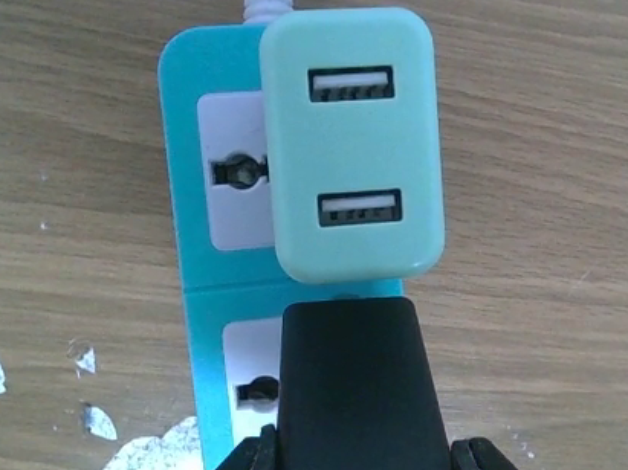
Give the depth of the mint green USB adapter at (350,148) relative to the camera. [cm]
8.4 centimetres
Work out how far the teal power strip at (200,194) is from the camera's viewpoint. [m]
0.123 metres
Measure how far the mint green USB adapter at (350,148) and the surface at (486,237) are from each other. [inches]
3.5 inches
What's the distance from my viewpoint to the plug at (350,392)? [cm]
9.3 centimetres
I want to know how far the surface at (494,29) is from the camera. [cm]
15.9 centimetres
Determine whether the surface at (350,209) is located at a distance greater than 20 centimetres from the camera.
no
